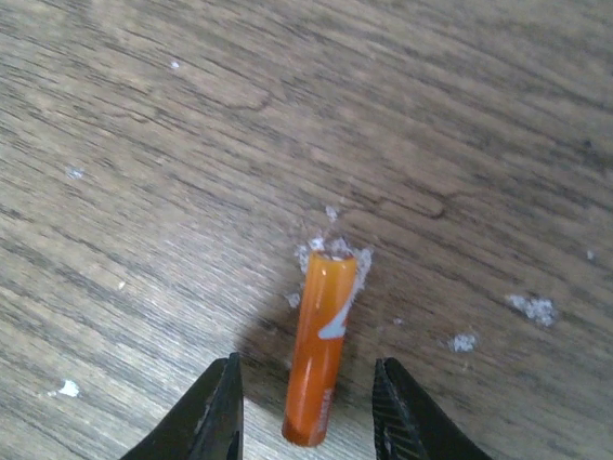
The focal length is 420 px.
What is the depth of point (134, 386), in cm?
10.8
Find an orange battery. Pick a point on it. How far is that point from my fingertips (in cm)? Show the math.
Where the fingertips would meet: pixel (323, 384), depth ≈ 9.5 cm
Orange battery: pixel (331, 275), depth ≈ 8.7 cm
Forward = object depth - fingertip depth = 8.7 - 9.5 = -0.8 cm
Right of the fingertips ≈ 0.2 cm
Down from the fingertips ≈ -2.5 cm
Straight-line distance = sqrt(forward^2 + right^2 + down^2) = sqrt((-0.8)^2 + 0.2^2 + (-2.5)^2) = 2.6 cm
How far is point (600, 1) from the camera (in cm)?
8.0
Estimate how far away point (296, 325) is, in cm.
9.8
